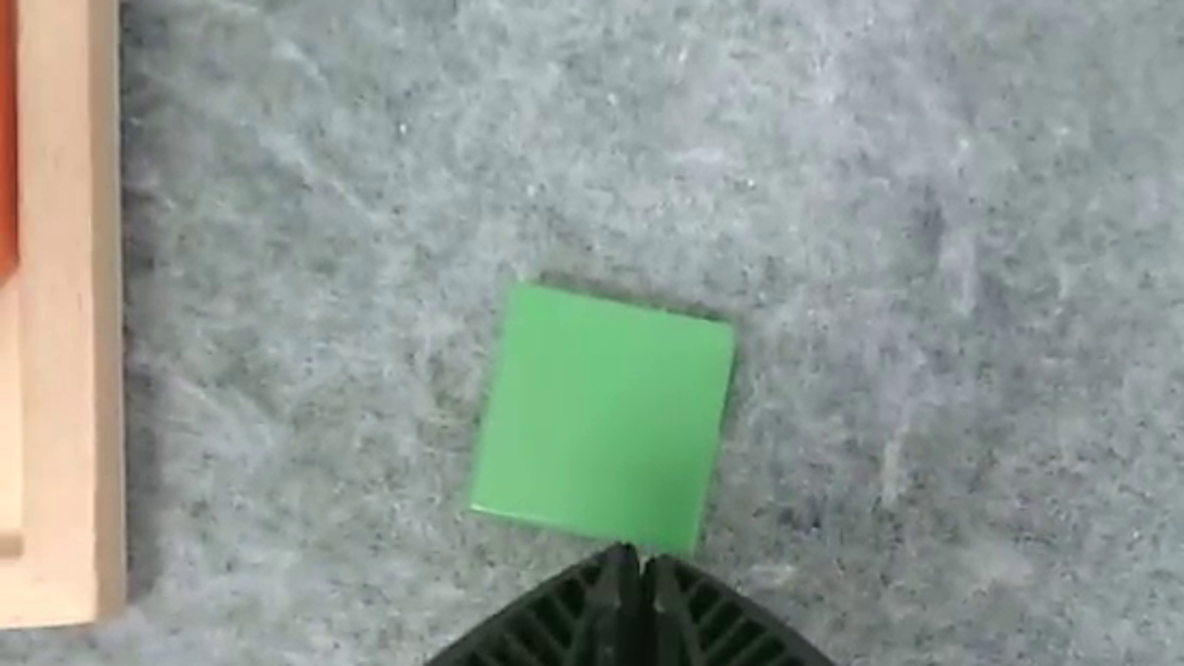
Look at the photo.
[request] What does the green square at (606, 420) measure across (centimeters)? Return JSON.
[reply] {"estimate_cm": 3.6}
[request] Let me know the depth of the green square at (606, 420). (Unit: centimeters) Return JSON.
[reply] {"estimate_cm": 15.0}
